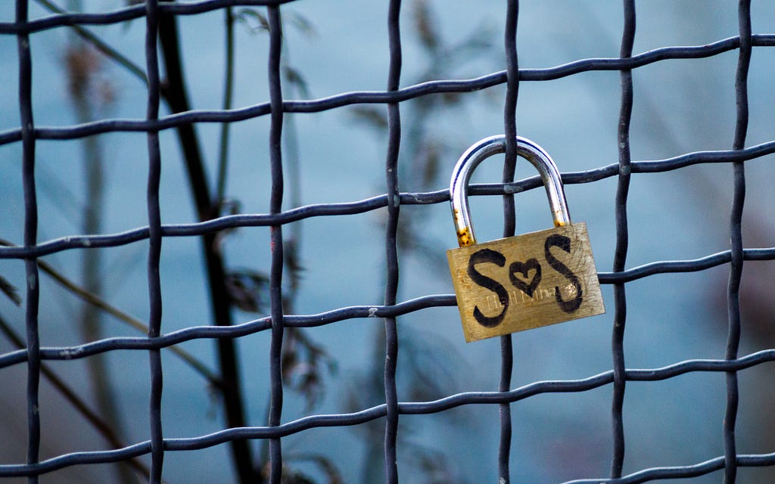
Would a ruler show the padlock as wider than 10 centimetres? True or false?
False
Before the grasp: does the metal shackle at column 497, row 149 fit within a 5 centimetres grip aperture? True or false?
True
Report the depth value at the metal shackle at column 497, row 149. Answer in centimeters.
~29.4 centimetres
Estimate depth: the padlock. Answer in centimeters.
~28.5 centimetres
